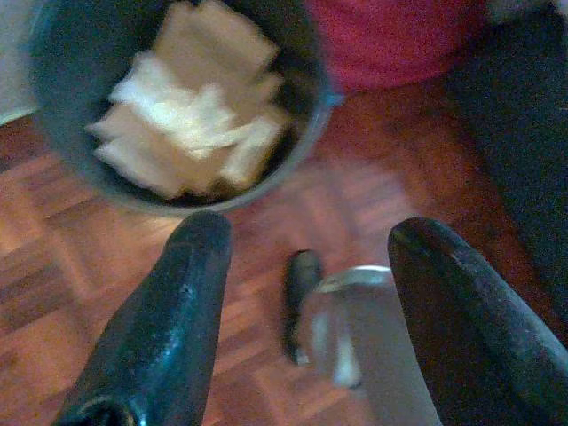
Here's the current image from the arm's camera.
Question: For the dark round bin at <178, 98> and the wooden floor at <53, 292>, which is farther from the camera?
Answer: wooden floor

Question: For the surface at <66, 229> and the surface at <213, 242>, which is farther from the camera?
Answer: surface at <66, 229>

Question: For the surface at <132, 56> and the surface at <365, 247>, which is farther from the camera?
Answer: surface at <365, 247>

